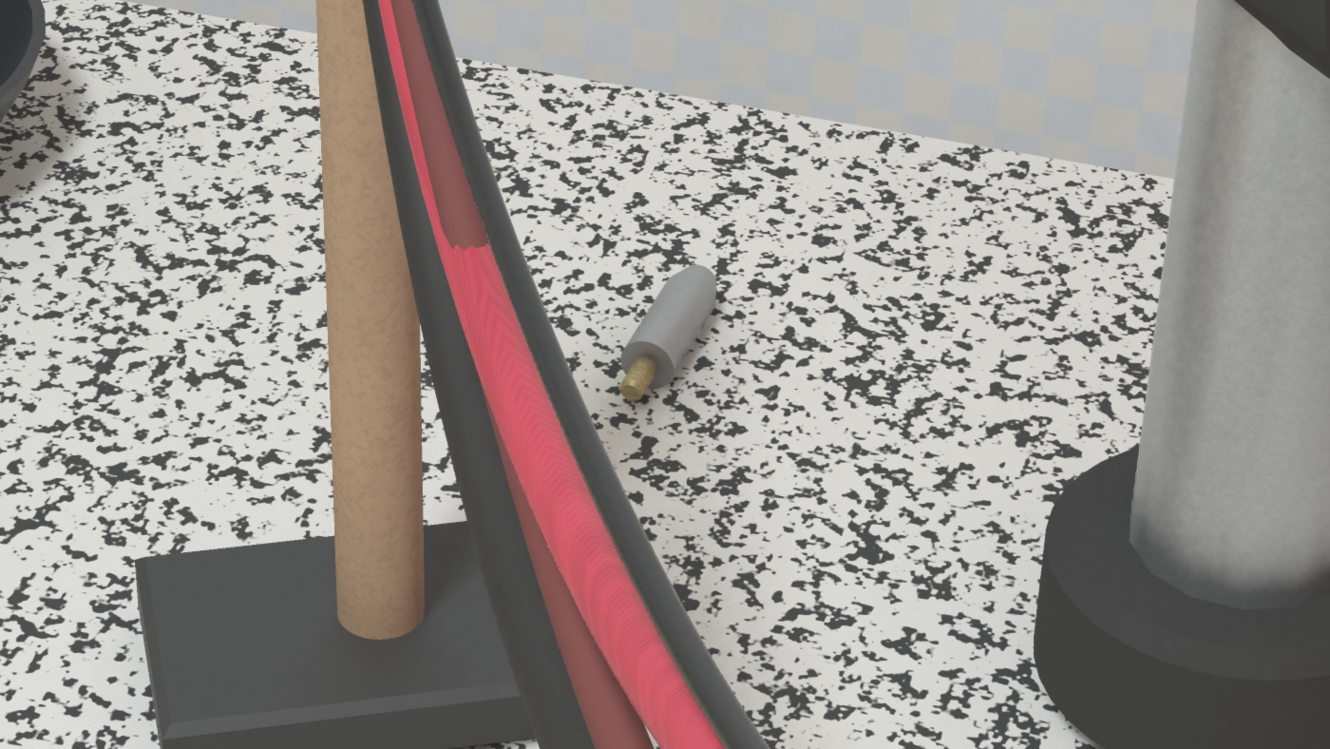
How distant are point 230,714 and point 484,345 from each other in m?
0.194

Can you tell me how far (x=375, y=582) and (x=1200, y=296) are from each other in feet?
0.543

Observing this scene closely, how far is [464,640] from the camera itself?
682 mm

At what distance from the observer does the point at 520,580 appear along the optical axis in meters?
0.489

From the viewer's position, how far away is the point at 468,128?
50.4 centimetres

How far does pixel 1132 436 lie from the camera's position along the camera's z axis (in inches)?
30.23

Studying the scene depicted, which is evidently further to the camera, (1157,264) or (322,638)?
(1157,264)

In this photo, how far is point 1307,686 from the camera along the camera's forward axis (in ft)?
2.152

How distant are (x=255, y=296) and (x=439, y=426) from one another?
66 mm

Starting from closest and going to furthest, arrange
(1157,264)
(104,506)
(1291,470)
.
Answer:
(1291,470), (104,506), (1157,264)

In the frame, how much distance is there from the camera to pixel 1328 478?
65.0 cm

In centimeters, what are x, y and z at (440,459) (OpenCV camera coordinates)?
(-4.8, 1.8, 75.4)

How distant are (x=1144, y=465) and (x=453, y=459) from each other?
19.3 cm

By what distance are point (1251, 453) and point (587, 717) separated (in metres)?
0.243

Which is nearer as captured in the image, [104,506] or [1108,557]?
[1108,557]

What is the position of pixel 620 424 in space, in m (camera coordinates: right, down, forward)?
(-0.010, 0.011, 0.766)

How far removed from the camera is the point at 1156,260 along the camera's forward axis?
2.706ft

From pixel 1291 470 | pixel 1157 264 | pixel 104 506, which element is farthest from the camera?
pixel 1157 264

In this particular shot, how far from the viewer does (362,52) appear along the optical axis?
1.988 feet

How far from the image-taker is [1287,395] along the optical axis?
636 mm

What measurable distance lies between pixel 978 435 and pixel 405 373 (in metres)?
0.166

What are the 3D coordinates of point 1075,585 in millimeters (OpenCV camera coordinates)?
(78, 40, 672)
